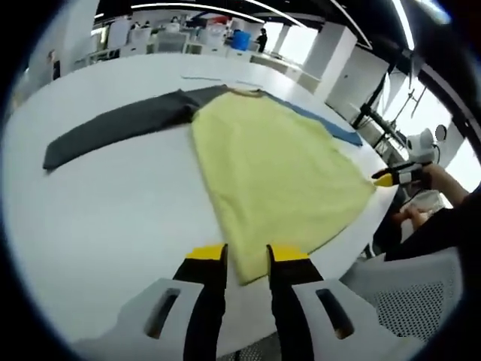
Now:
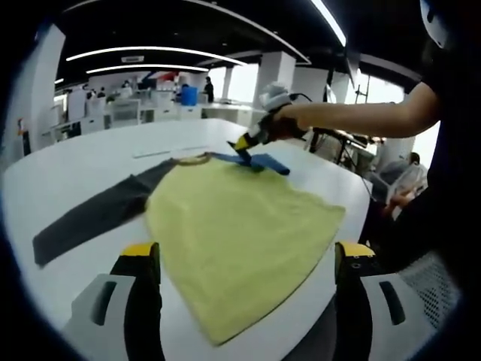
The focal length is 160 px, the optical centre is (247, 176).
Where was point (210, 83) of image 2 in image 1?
[264, 34]
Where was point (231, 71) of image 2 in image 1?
[288, 29]
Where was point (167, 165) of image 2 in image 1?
[219, 89]
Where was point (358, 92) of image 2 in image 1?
[410, 95]
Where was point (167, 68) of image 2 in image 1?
[220, 11]
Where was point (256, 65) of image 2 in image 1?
[315, 31]
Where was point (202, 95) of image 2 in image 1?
[254, 44]
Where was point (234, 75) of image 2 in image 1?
[290, 34]
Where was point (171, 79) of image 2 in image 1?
[223, 22]
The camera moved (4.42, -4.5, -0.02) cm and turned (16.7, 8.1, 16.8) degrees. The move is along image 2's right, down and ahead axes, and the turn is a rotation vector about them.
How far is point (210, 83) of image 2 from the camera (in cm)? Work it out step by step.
Match in image 1: (264, 34)
Lens distortion: too large to triangulate
Depth by eye ≈ 414.2 cm
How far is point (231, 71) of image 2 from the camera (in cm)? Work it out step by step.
Match in image 1: (288, 29)
Lens distortion: too large to triangulate
Depth by eye ≈ 528.2 cm
